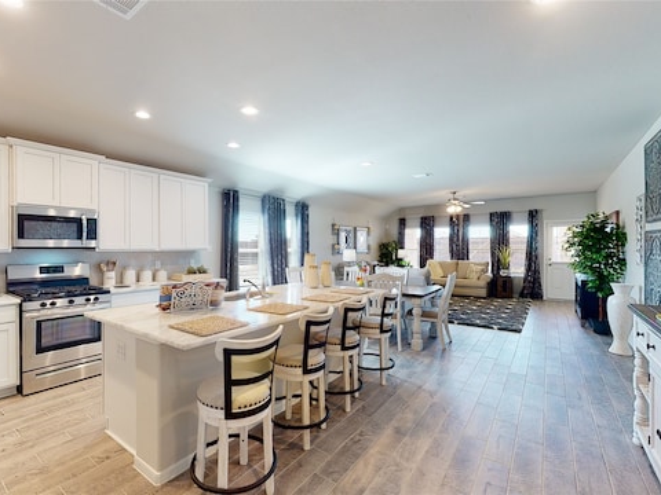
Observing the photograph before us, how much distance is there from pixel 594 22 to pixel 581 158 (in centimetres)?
391

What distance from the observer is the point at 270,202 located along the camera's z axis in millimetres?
6695

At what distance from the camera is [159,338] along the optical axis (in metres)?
1.73

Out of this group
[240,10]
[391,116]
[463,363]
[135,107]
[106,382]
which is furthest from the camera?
[463,363]

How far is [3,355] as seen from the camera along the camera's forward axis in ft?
9.20

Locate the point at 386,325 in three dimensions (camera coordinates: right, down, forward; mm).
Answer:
(496, 726, 3423)

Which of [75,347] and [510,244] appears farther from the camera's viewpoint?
[510,244]

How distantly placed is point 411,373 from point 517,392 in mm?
940

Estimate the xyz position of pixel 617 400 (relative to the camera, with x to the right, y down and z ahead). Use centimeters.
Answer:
(243, 132, 338)

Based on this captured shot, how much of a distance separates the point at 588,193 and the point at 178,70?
381 inches

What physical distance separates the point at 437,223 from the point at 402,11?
9.38 m

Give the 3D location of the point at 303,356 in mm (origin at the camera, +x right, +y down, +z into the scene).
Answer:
(-192, 729, 2380)

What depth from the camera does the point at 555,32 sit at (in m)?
2.21

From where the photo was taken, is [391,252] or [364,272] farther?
[391,252]

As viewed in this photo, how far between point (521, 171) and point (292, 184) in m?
3.75

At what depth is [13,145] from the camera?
2.99 meters

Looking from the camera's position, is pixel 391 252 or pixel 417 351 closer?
pixel 417 351

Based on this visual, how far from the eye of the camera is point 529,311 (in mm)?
7742

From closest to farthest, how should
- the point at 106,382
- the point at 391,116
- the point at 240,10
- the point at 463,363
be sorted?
the point at 240,10, the point at 106,382, the point at 391,116, the point at 463,363

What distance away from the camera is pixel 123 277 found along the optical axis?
13.8 feet

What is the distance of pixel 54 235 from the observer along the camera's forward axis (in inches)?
131

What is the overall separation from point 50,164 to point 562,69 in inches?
174

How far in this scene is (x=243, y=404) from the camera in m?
1.79
